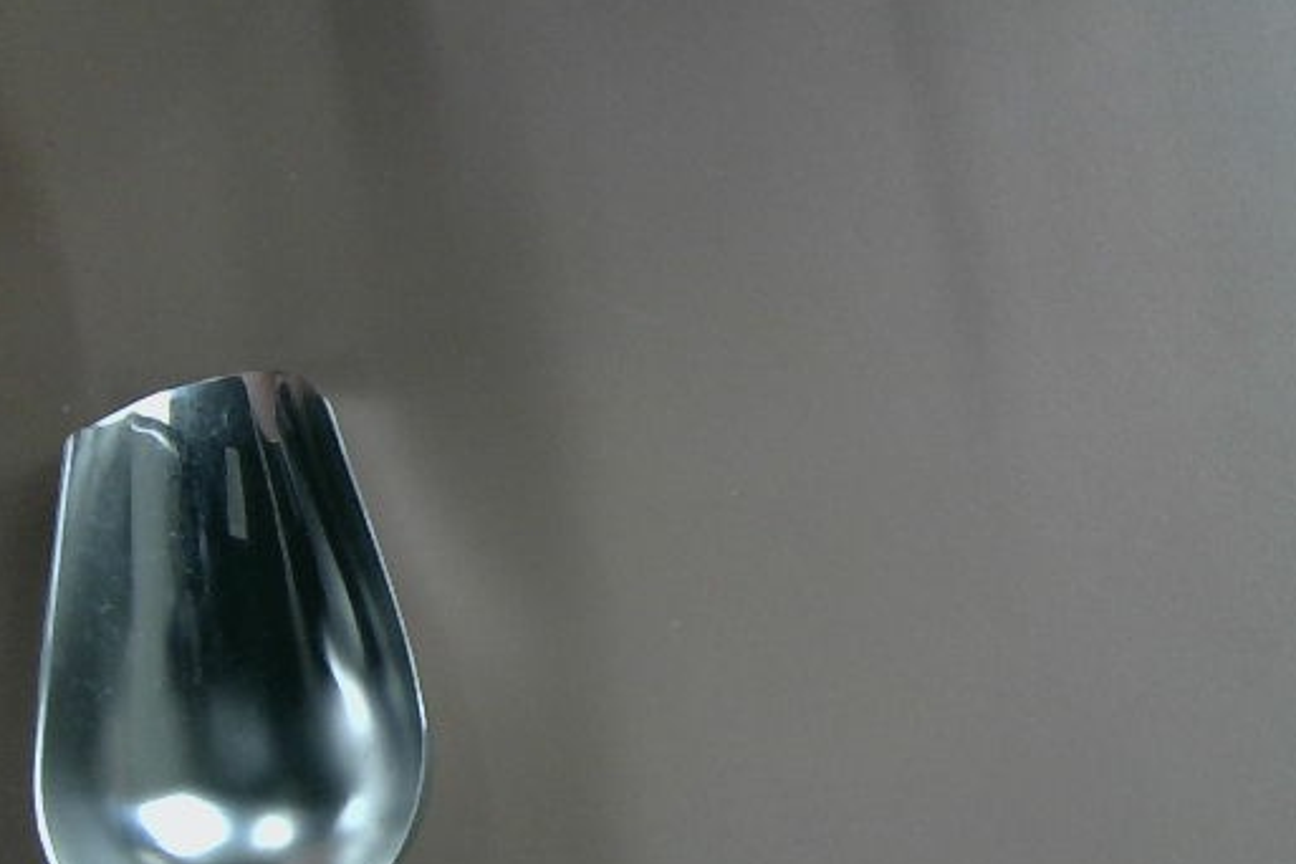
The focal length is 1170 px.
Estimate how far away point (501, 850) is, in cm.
32.7
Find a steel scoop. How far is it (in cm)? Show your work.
Location: (228, 721)
Edges: (39, 716), (423, 716)
Size in pixels = 423 - 39 = 384 px
True size ≈ 9.5 cm
Distance from the camera = focal length * true size / size in pixels = 1170 * 9.5 / 384 = 28.9 cm
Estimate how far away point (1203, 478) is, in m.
0.329
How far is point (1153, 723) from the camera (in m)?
0.331
